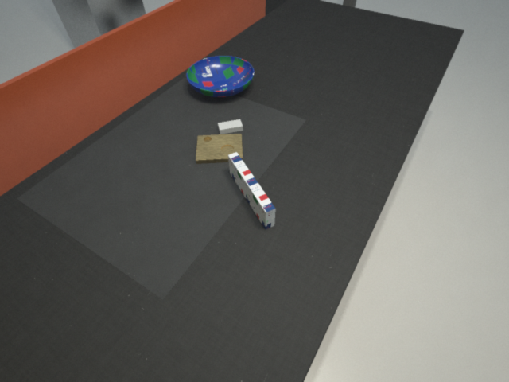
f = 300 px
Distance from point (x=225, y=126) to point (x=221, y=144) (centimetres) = 6.7
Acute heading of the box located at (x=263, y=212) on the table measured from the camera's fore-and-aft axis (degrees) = 26
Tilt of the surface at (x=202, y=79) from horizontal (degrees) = 28
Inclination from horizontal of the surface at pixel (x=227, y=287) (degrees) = 0
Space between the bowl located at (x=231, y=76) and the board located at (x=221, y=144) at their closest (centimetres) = 14.2
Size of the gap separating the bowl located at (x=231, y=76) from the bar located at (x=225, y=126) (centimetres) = 9.3
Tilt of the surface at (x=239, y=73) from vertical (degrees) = 58
